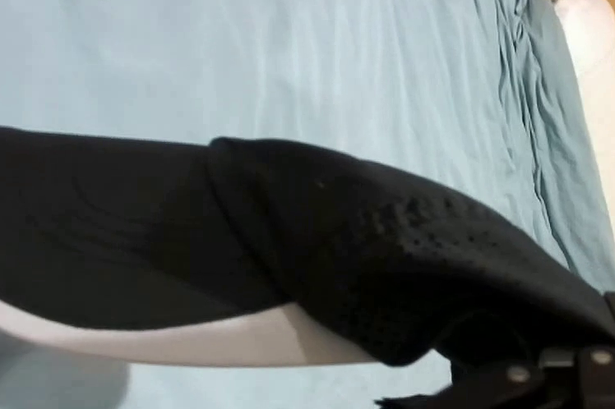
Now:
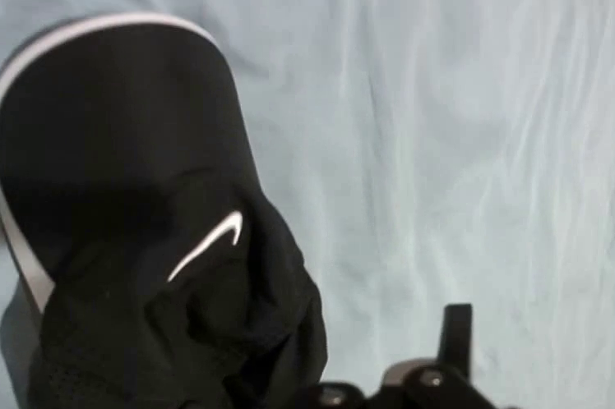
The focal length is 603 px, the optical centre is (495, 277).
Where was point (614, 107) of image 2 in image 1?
[374, 100]
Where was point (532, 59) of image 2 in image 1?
[242, 73]
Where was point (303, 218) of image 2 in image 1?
out of view
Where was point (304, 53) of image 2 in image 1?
out of view
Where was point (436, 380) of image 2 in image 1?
on the gripper
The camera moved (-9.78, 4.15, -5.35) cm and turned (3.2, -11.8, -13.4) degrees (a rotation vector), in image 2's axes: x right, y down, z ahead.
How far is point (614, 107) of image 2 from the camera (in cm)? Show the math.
Same point in image 1: (374, 100)
Lens distortion: small
Corrected for the turn = (374, 100) rotated by (-3.2, 11.8, 13.4) degrees = (539, 130)
Parallax in x = 539 - 614 = -75 px
Pixels from centre = 539 - 495 = 44 px
Depth = (focal length × move right - pixels from centre × move ahead) / parallax = (603 × (-9.78) - 44 × (-5.35)) / (-75) = (-5897.34 - (-235.4)) / (-75) = -5661.94 / (-75) = 75.5 cm
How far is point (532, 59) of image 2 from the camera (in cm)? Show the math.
Same point in image 1: (242, 73)
Lens distortion: small
Corrected for the turn = (242, 73) rotated by (-3.2, 11.8, 13.4) degrees = (426, 84)
Parallax in x = 426 - 532 = -106 px
Pixels from centre = 426 - 495 = -69 px
Depth = (focal length × move right - pixels from centre × move ahead) / parallax = (603 × (-9.78) - (-69) × (-5.35)) / (-106) = (-5897.34 - 369.15) / (-106) = -6266.49 / (-106) = 59.1 cm
